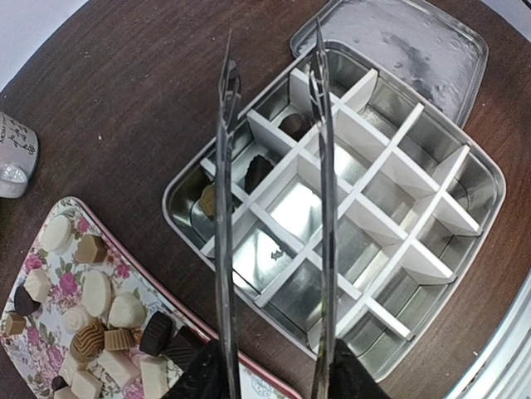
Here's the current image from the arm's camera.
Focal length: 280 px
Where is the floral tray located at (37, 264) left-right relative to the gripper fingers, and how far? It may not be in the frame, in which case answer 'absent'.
247mm to the left

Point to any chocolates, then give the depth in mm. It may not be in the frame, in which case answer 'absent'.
(98, 293), 194mm

